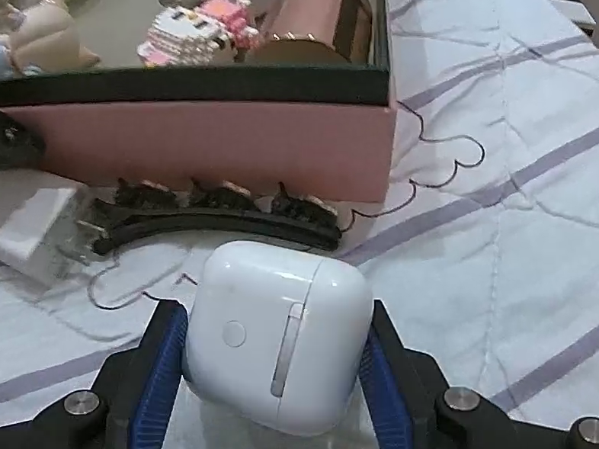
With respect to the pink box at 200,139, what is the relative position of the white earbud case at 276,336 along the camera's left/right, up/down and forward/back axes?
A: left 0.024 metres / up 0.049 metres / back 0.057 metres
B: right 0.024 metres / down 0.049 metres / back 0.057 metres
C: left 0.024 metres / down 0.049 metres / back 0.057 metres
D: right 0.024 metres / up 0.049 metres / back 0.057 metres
B
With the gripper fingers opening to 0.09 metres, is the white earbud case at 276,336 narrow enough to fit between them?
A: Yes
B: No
A
